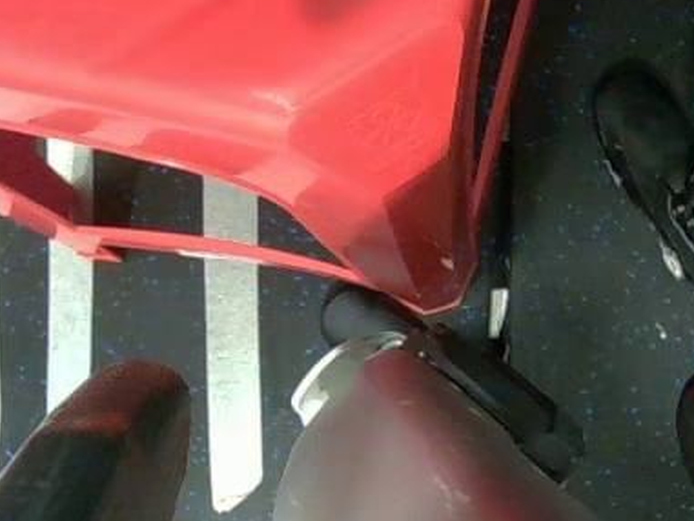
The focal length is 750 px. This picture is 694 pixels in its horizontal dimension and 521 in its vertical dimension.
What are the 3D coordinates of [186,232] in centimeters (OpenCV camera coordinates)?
(-13.3, -2.3, 62.9)

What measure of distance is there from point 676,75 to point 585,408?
28.6cm

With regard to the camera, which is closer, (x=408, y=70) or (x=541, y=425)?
(x=408, y=70)

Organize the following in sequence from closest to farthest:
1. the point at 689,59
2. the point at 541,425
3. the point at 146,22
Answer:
the point at 146,22 < the point at 541,425 < the point at 689,59

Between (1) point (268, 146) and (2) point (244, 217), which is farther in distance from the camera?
(2) point (244, 217)

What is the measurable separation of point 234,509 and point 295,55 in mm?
542

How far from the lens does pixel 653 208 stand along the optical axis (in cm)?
58.5

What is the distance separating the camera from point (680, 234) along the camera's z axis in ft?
1.87

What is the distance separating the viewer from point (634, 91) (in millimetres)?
592

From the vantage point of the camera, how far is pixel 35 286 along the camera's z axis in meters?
0.63

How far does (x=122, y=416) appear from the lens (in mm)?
75

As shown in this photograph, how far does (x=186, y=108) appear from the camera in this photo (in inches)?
7.47

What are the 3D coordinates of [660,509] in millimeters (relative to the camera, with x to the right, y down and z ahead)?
(273, 216, 621)

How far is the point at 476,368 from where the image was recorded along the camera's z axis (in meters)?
0.26

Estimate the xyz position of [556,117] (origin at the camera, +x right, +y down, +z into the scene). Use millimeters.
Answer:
(173, -117, 618)

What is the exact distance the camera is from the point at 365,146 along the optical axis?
0.708 feet

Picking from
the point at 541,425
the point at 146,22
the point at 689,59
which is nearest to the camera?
the point at 146,22

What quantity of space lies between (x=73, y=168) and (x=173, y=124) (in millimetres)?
451

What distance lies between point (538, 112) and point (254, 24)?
0.47 m

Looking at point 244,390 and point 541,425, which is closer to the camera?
point 541,425

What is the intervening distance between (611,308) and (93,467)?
1.983ft

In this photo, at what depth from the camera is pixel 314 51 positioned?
0.603ft
